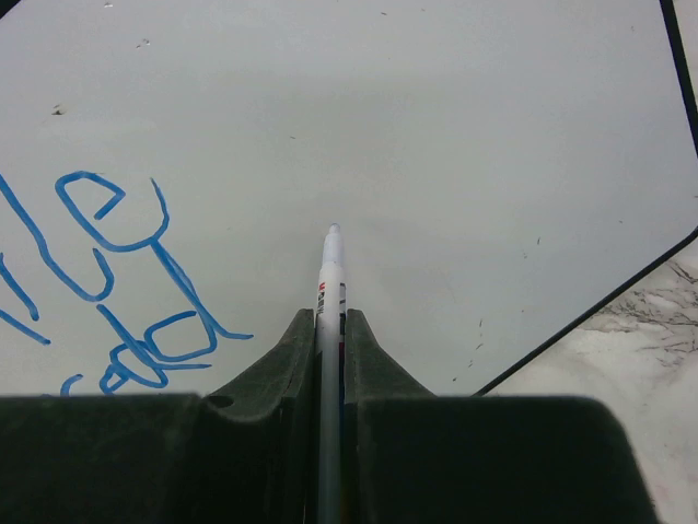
* **the spot at (330, 257) observed depth:** 0.16 metres.
* **dist the spot at (458, 329) to the spot at (141, 356):** 0.17 metres.
* **the spot at (62, 44) observed depth:** 0.15 metres.
* **camera depth of the spot at (141, 356):** 0.21 metres.
* **farthest of the spot at (574, 210) and the spot at (50, 124):** The spot at (574, 210).
* **farther one between the spot at (372, 479) and the spot at (458, 329):** The spot at (458, 329).
